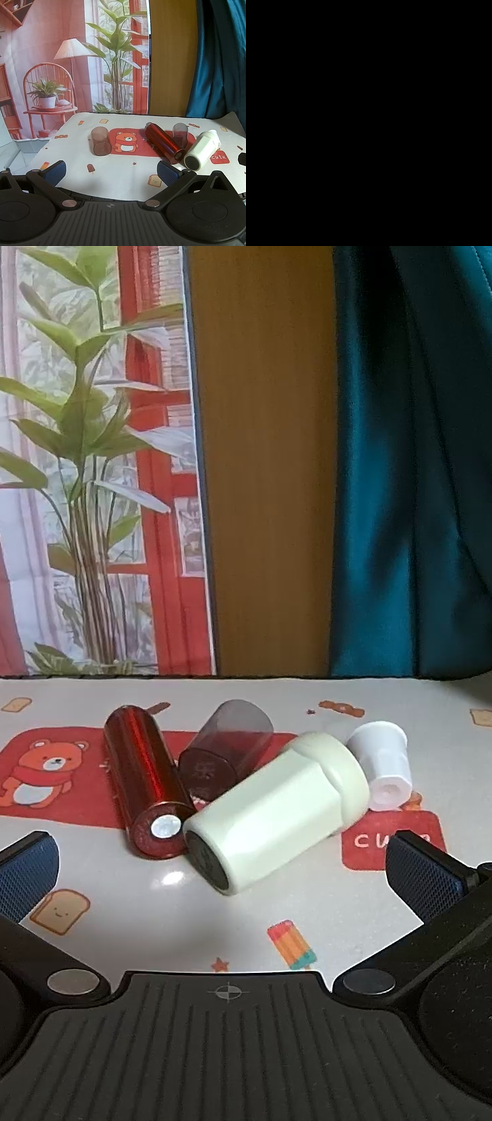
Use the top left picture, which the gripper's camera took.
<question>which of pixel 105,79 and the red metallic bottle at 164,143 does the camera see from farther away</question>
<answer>pixel 105,79</answer>
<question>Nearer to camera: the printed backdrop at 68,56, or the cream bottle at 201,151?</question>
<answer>the cream bottle</answer>
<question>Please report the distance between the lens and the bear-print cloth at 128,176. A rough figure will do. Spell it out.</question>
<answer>sixteen inches</answer>
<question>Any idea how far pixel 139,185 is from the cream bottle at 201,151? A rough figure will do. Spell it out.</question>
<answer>nine inches</answer>
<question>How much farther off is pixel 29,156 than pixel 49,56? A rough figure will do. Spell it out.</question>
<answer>fifteen inches</answer>
